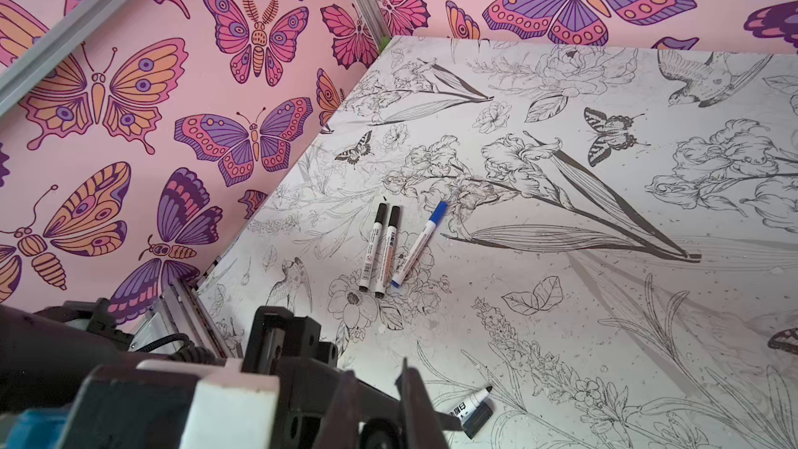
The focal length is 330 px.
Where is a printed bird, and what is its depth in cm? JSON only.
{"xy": [713, 84], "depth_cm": 41.0}
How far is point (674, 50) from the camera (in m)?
0.455
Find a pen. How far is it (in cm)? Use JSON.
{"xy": [440, 208], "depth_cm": 48.4}
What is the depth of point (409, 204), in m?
0.527
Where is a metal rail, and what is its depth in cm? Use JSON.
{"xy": [70, 31], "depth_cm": 46.6}
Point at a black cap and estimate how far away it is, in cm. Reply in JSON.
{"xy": [482, 413], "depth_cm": 33.8}
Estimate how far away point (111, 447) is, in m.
0.073
